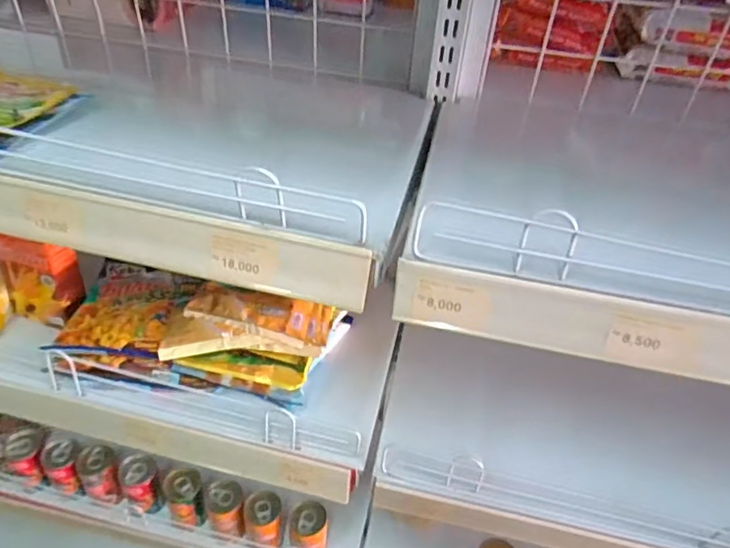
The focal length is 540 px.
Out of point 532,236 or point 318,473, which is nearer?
point 532,236

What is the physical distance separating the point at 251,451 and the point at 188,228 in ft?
0.927

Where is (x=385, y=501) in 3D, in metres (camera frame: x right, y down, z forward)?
(0.021, 0.230, 0.547)

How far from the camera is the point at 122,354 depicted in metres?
0.592

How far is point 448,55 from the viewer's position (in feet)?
1.787

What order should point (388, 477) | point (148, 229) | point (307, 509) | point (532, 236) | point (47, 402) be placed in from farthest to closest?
point (307, 509) > point (47, 402) > point (388, 477) > point (148, 229) > point (532, 236)

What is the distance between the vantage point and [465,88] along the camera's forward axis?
0.573 m

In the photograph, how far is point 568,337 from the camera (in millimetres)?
342

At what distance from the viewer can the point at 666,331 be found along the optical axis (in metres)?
0.328

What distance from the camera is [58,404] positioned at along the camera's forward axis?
0.594 meters

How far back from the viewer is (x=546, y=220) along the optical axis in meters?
0.322

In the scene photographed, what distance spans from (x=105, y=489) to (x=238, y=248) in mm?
622

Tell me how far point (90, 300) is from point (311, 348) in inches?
11.63

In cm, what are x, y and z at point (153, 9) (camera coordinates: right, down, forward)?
(-26.0, -32.6, 66.7)

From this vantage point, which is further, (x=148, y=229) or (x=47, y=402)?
(x=47, y=402)

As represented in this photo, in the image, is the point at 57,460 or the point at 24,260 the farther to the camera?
the point at 57,460

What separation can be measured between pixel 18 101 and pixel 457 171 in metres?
0.428

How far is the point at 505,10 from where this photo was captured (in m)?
0.614

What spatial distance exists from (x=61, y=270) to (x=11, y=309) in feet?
0.351

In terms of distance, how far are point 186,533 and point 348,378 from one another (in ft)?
1.310

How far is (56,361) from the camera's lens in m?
0.578

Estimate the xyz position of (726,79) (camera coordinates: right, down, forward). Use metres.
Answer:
(0.408, -0.220, 0.612)

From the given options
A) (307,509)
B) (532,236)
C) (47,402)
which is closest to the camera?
(532,236)
